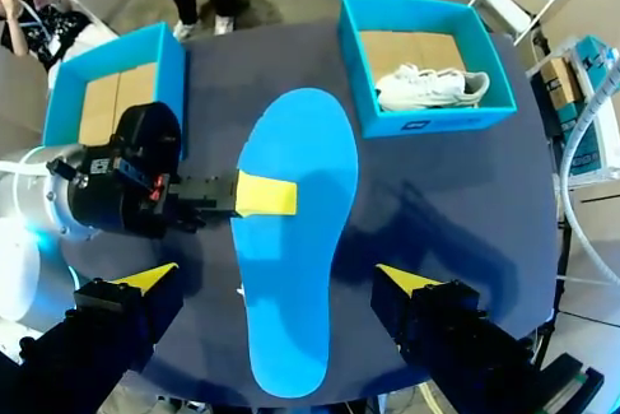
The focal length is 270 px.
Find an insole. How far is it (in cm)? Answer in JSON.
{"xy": [301, 144], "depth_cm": 19.7}
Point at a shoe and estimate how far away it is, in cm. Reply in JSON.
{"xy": [410, 88], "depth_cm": 50.2}
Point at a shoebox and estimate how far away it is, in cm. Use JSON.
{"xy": [414, 18], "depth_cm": 54.8}
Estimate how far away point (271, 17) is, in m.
1.520
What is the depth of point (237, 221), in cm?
17.7
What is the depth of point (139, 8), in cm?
166.8
